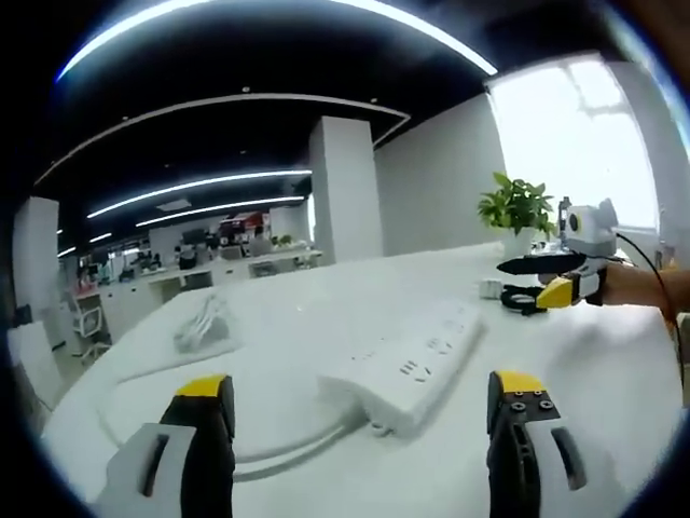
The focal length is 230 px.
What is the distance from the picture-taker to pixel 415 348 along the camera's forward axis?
20.5 cm

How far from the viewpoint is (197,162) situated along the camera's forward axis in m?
3.276

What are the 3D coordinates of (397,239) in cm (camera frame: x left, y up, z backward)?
(-70.3, 53.8, -376.5)

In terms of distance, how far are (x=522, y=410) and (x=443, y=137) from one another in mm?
3206

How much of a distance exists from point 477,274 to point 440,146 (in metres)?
2.708

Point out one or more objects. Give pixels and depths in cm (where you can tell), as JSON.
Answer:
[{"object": "white cord", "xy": [285, 455]}, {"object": "power strip", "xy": [415, 362], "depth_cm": 18.3}, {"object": "white desk", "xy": [604, 389]}]

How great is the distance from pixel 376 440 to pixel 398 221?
3705 millimetres

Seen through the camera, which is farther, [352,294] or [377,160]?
[377,160]

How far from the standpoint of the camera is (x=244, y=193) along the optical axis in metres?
4.477

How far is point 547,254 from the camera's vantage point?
0.810 ft

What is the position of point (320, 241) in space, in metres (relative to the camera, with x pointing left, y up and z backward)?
(0.507, 0.439, -3.311)

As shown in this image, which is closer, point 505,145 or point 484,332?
point 484,332

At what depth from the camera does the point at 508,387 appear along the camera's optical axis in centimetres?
7.4

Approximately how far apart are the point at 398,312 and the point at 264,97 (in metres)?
2.890

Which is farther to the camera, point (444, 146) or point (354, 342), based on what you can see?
point (444, 146)

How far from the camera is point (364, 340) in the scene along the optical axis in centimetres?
28.8

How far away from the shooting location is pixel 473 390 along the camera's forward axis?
158 millimetres

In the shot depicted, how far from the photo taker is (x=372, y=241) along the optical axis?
3.226 m
